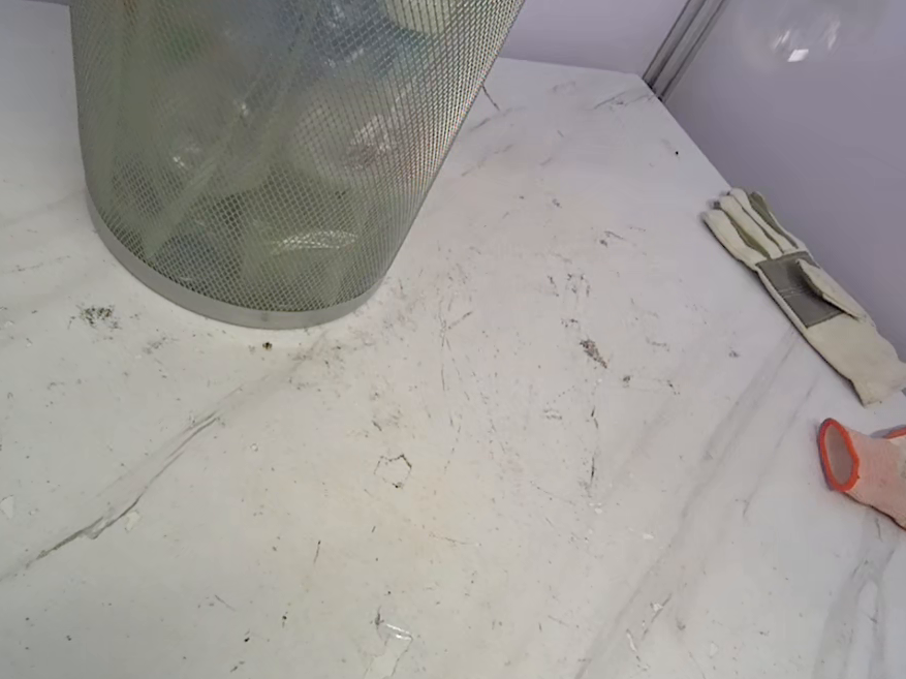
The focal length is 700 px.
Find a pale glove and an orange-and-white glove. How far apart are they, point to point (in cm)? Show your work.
Pale glove: pixel (807, 294), depth ~ 69.7 cm
Orange-and-white glove: pixel (897, 470), depth ~ 57.0 cm
Gap in the image plane ~ 15.7 cm
Depth gap = 69.7 - 57.0 = 12.7 cm
Distance = sqrt(gap in the image plane**2 + depth gap**2) = sqrt(15.7**2 + 12.7**2) = 20.2 cm
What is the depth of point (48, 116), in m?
0.485
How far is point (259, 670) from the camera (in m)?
0.329
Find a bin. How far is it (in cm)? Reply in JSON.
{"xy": [283, 43], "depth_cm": 30.9}
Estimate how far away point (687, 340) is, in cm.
59.5
